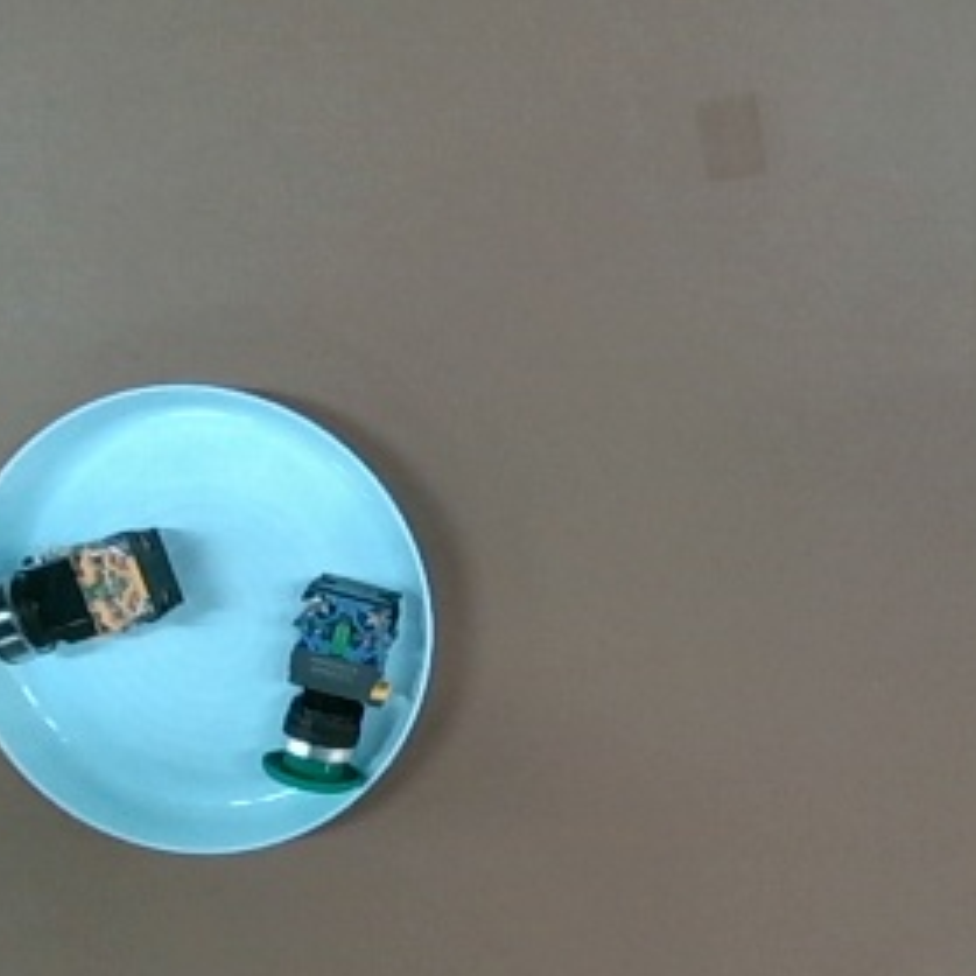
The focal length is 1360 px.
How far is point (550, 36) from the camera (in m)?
0.504
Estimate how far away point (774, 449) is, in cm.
52.5
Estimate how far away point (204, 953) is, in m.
0.562
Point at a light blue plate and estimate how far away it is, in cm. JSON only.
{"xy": [145, 729], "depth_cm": 54.7}
